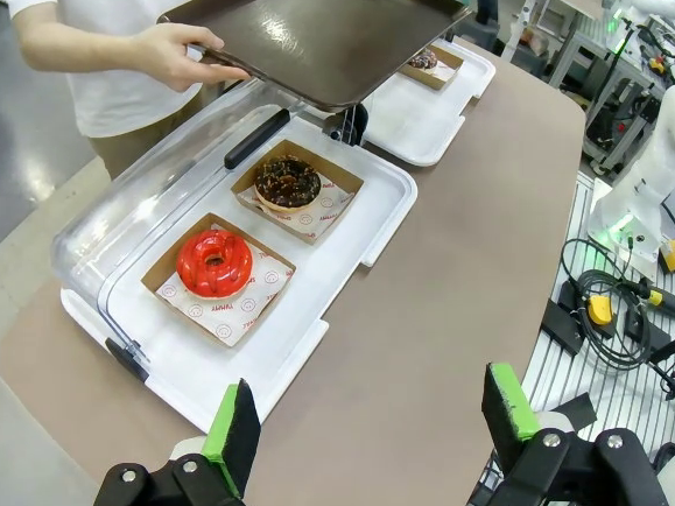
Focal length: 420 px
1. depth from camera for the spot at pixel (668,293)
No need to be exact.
approximately 30 in
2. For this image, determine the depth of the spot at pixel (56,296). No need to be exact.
approximately 18 in
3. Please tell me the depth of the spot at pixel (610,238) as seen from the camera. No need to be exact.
approximately 34 in
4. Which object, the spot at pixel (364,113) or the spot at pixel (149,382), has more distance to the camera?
the spot at pixel (364,113)
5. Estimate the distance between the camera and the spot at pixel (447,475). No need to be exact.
approximately 17 in
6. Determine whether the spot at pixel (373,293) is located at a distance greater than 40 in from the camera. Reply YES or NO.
NO
